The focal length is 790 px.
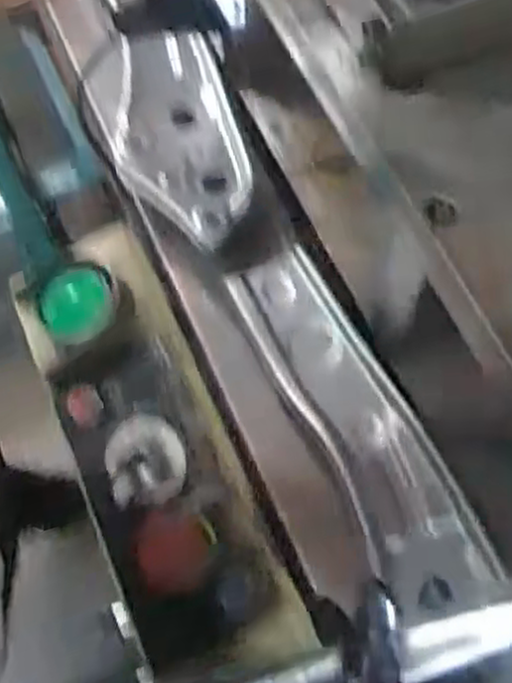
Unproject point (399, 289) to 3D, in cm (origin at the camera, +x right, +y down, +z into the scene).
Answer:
(11.7, -4.2, 63.5)

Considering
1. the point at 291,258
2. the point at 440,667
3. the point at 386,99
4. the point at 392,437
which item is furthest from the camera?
the point at 291,258

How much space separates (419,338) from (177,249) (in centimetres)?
26.5

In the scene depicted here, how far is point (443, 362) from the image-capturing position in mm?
593

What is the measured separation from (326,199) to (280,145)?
0.068 m

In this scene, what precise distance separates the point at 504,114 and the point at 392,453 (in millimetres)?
255

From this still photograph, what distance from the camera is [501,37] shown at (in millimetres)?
519

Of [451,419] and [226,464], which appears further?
[226,464]

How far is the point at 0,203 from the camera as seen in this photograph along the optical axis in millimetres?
1247

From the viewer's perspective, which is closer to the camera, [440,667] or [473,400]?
[440,667]

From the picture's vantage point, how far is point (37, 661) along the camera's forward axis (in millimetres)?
664

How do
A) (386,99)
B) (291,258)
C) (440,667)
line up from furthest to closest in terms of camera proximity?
(291,258), (386,99), (440,667)

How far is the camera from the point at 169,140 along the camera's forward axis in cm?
70.0

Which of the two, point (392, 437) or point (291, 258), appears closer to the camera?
point (392, 437)

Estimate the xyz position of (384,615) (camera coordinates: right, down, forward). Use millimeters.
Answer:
(58, 124, 362)

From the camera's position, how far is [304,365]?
0.653 m

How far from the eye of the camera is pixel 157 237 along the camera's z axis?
0.763 m

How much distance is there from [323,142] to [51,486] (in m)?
0.857

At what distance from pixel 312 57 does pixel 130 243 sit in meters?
0.302

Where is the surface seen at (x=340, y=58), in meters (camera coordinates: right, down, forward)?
(0.060, -0.199, 0.541)

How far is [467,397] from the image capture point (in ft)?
1.873

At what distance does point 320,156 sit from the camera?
69.5 cm

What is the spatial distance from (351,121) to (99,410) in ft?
1.075
